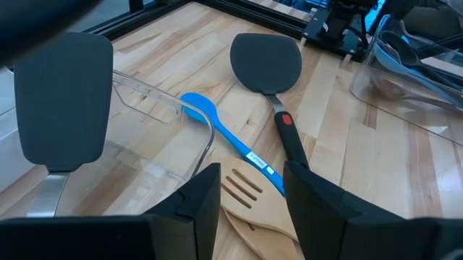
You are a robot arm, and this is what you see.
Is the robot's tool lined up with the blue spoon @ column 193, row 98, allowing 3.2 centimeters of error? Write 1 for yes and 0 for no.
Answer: 0
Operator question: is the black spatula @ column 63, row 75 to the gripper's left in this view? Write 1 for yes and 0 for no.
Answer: 1
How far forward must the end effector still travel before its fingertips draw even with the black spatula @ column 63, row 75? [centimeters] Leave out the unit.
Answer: 11.0
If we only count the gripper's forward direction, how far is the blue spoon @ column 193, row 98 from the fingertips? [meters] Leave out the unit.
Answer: 0.245
